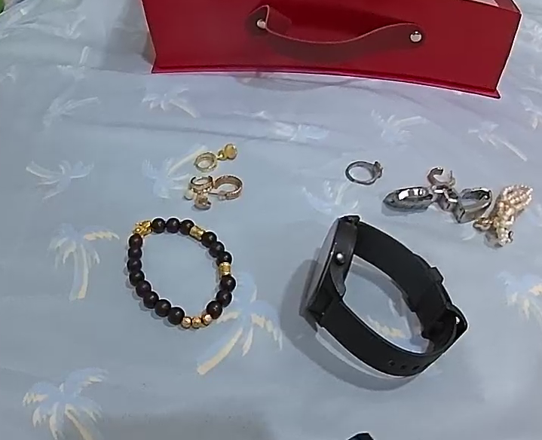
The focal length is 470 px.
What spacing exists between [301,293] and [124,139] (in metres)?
0.177

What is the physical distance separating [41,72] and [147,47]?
108mm

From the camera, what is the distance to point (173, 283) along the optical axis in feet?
0.767

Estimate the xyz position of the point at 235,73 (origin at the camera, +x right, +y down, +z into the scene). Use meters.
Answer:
(-0.025, -0.128, 0.392)

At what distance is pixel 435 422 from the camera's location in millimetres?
191

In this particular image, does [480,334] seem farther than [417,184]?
No

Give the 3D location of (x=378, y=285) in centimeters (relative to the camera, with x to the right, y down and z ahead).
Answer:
(5.8, 3.3, 24.1)

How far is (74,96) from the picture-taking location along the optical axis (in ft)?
1.213

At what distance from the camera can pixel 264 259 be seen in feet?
0.817

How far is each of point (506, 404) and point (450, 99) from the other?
274mm

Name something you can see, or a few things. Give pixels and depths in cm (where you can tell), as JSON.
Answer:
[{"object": "black bead bracelet", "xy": [179, 270]}, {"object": "open red box", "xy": [328, 30], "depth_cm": 36.8}, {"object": "black watch", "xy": [384, 299], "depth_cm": 23.6}]

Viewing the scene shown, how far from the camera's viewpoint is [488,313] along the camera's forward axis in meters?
0.234

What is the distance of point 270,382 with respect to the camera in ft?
0.655

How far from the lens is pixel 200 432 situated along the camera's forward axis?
0.181 meters

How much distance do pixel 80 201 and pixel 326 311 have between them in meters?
0.169

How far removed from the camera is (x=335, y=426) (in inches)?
7.38

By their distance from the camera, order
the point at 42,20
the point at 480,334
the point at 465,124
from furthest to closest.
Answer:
1. the point at 42,20
2. the point at 465,124
3. the point at 480,334

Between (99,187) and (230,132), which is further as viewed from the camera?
(230,132)
